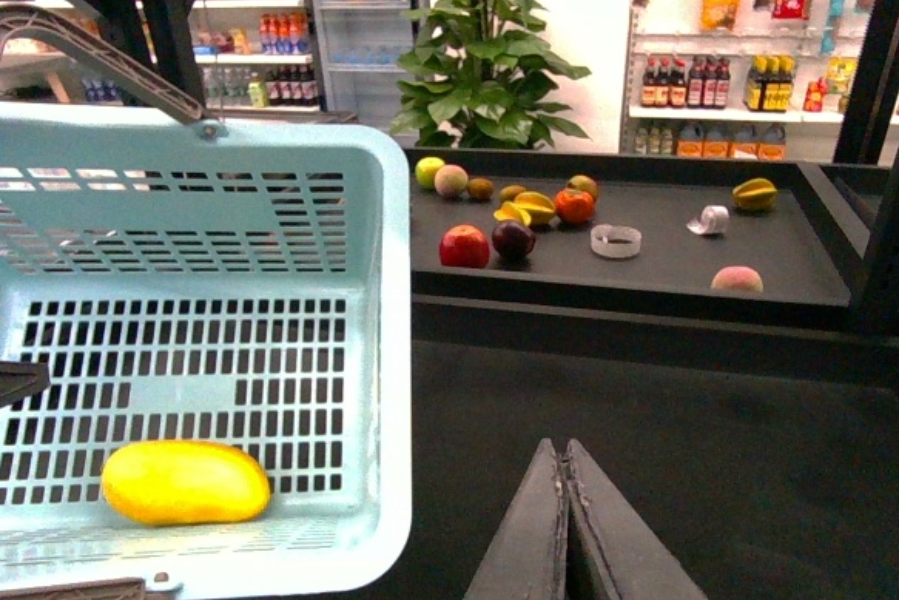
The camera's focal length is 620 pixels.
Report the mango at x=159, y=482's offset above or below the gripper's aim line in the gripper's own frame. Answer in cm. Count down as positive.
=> 24.2
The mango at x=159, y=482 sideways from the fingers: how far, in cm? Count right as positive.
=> -24.2
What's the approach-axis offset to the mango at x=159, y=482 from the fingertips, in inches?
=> 9.2
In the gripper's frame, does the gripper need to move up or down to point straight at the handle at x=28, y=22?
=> up
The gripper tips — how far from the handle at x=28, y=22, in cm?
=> 33.5
